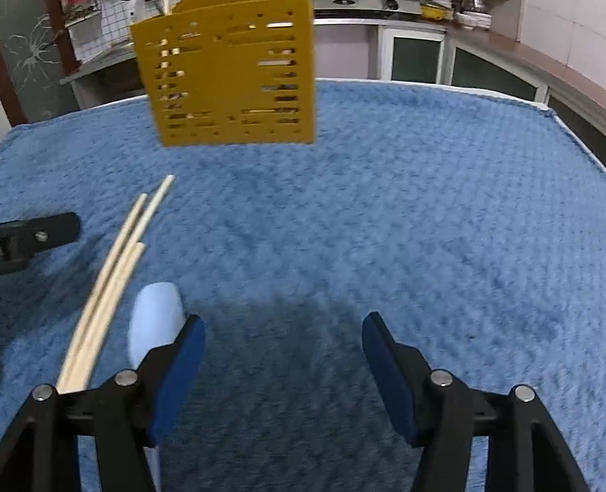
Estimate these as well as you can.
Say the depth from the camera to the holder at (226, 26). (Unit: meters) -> Somewhere near 0.18 m.
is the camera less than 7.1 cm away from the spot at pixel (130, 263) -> nope
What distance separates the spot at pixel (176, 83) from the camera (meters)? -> Roughly 0.22 m.
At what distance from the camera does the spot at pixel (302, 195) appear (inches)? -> It's about 8 in away.
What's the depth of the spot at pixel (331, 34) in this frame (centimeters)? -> Close to 95 cm.
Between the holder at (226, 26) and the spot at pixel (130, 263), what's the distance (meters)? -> Estimated: 0.19 m.
